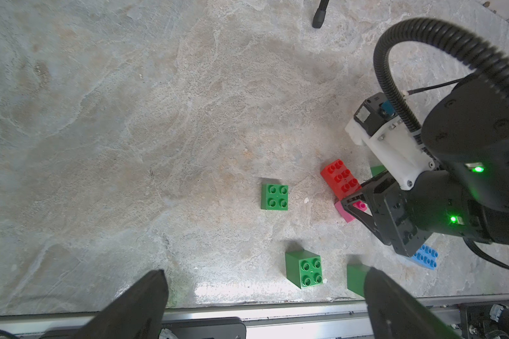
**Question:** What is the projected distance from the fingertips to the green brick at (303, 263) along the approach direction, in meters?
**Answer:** Approx. 0.119 m.

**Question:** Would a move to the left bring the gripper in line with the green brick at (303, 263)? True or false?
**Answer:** false

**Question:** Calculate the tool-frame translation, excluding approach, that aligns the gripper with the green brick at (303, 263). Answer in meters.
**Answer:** 0.048 m right, then 0.143 m down.

